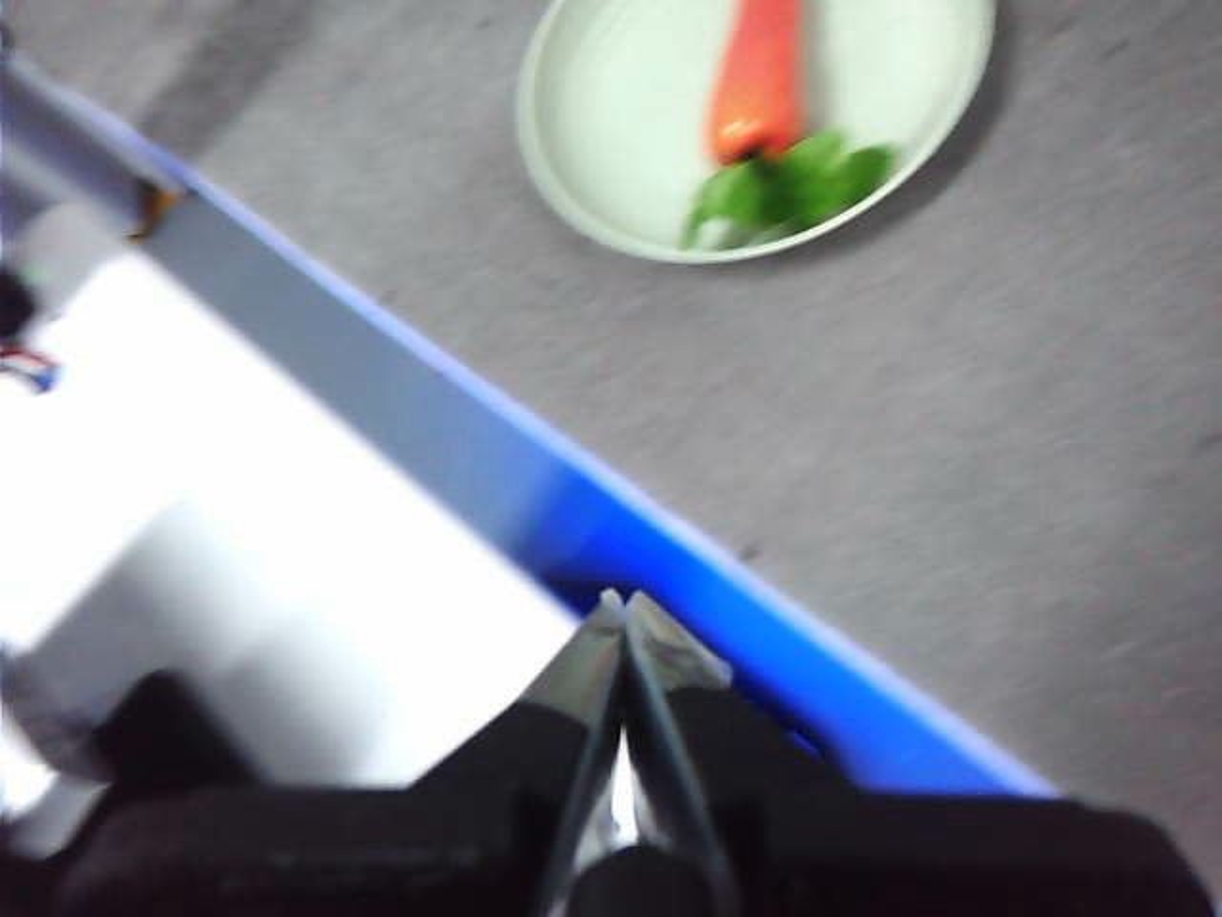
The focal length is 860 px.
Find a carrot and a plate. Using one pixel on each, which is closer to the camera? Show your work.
Carrot: at (757, 100), depth ≈ 33.8 cm
Plate: at (617, 81), depth ≈ 40.8 cm
Depths: 33.8 < 40.8
Closer to the camera: carrot
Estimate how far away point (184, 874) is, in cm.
5.2
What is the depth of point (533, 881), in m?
0.066
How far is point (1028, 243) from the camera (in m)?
0.332
